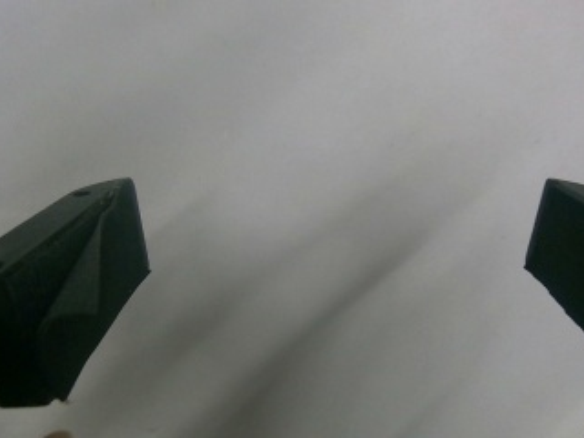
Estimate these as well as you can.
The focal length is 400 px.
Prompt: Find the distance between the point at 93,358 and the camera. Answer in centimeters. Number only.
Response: 11

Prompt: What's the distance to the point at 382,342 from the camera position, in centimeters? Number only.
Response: 13

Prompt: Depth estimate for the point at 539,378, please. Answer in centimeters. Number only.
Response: 13

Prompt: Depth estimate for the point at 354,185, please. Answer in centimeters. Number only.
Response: 12

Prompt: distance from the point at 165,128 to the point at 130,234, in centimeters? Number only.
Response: 4

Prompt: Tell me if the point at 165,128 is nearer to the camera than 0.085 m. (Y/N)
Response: N

